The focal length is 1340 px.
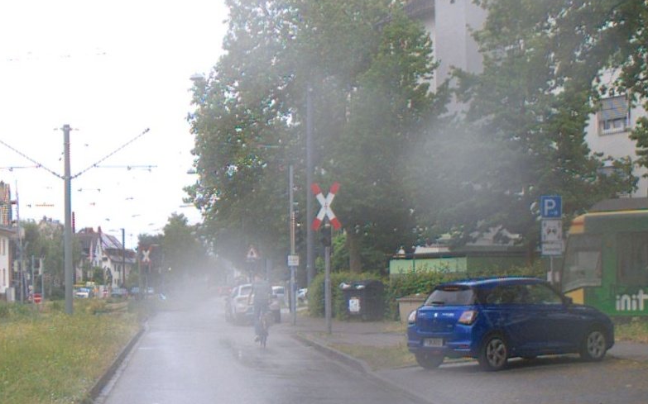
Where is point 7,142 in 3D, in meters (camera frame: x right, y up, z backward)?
(-11.65, 2.11, -48.70)

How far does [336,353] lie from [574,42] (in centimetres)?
814

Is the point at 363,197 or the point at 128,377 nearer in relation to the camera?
the point at 128,377

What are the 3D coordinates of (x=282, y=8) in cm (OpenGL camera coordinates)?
(-229, 994, -7305)

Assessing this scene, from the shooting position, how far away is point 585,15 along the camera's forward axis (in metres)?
25.3

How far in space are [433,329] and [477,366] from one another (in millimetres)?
995

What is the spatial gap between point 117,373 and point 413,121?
1198 inches

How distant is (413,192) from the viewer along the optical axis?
155 ft

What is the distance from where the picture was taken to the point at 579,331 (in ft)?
77.9

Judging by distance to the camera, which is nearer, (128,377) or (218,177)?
(128,377)

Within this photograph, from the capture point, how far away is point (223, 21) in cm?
7281

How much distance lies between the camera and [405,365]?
24086 millimetres

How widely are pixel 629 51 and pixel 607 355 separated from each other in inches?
229

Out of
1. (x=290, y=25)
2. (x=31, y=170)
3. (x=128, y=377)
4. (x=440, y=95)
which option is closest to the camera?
(x=128, y=377)

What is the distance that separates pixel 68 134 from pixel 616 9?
27.4 meters

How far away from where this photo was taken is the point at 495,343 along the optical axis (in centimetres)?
2251

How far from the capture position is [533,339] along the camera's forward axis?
23028 mm

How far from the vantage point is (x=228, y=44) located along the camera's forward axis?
73764 mm

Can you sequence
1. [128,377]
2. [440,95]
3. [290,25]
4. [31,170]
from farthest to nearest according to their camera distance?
[290,25] > [440,95] > [31,170] > [128,377]

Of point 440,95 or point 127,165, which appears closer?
point 127,165

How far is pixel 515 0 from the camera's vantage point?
23.3m

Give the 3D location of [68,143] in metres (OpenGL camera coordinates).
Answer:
(-9.38, 2.07, -48.62)

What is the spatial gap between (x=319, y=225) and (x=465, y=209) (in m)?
9.75
